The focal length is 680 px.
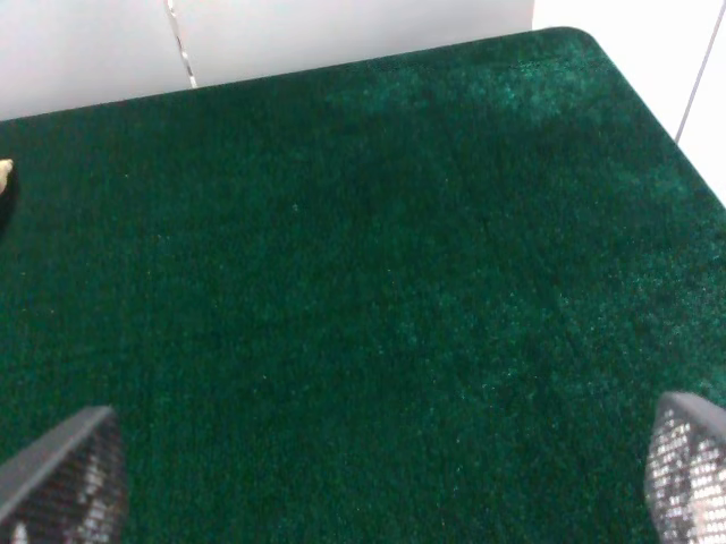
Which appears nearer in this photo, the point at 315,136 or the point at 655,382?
the point at 655,382

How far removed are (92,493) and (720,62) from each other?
1.760ft

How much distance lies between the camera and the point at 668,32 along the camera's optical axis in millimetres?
559

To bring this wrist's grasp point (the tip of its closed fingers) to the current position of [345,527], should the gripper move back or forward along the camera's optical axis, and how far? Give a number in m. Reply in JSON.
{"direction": "forward", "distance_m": 0.222}

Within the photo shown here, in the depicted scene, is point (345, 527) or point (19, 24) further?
point (19, 24)

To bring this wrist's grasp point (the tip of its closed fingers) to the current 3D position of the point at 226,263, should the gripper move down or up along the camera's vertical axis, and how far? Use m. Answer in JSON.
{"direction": "up", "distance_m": 0.039}

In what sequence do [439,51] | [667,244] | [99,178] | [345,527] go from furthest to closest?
1. [439,51]
2. [99,178]
3. [667,244]
4. [345,527]

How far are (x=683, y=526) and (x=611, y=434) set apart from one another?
0.890ft

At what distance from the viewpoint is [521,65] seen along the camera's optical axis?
587 millimetres

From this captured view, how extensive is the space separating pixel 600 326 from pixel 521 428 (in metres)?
0.086

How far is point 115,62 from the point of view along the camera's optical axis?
61.7 centimetres

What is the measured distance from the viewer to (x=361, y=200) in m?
0.495

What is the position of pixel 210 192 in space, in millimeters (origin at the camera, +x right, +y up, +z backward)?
(-112, 63, -512)

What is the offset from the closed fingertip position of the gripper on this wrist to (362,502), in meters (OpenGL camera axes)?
(-0.004, -0.085, -0.230)

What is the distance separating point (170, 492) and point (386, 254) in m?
0.199

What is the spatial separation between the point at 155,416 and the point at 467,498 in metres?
0.179

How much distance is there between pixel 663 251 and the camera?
1.456 feet

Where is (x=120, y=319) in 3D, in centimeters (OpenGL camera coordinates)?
(-15.2, -2.7, -43.7)

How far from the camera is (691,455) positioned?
109 millimetres

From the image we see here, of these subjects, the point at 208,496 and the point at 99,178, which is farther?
the point at 99,178

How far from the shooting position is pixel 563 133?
52.6cm

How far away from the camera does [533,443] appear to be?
1.196 feet

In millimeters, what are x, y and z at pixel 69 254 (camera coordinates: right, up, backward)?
(-202, 15, -479)

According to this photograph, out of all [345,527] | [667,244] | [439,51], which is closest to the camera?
[345,527]

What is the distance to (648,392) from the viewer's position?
1.249 ft

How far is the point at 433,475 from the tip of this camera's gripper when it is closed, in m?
0.250

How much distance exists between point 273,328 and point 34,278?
174 mm
